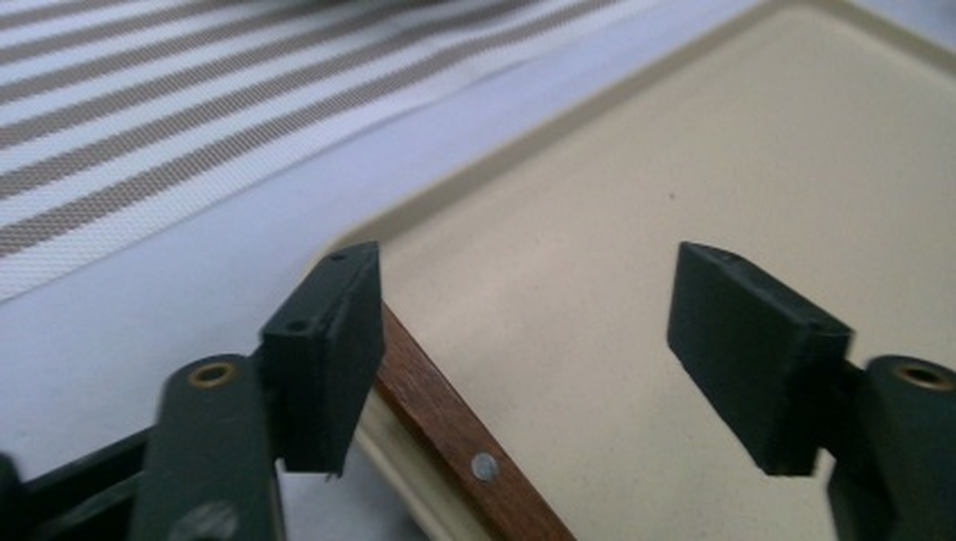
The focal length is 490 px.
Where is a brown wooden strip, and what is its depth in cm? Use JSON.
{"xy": [440, 420], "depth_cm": 11.7}
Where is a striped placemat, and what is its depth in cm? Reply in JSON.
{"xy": [170, 98], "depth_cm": 18.2}
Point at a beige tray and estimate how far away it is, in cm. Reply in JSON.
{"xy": [767, 149], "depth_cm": 22.0}
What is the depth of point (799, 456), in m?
0.07
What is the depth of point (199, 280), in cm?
14.4
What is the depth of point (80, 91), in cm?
17.7
